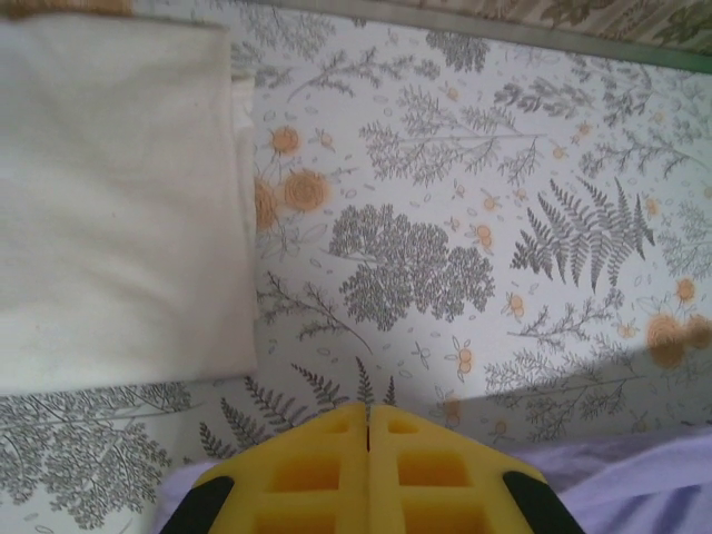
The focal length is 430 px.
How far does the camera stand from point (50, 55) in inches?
9.78

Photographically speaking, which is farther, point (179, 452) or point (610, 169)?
point (610, 169)

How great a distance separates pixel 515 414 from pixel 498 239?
0.434 ft

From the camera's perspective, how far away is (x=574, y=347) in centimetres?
34.4

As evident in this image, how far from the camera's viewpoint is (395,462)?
0.228 ft

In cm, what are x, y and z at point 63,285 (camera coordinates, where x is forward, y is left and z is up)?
(22.7, 15.7, -0.9)

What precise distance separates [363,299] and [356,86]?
162 mm

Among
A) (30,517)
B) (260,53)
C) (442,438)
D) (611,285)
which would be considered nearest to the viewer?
(442,438)

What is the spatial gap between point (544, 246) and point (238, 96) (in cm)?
25.9

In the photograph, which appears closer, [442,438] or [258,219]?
[442,438]

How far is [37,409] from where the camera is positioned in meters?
0.236

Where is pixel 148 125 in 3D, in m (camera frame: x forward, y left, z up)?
(0.257, 0.126, 0.085)

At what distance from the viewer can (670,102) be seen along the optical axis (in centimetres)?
42.6

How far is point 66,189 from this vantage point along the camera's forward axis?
239 millimetres

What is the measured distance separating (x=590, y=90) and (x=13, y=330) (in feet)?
1.542

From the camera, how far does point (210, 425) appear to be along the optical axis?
26.0 centimetres

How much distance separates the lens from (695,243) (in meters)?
0.403
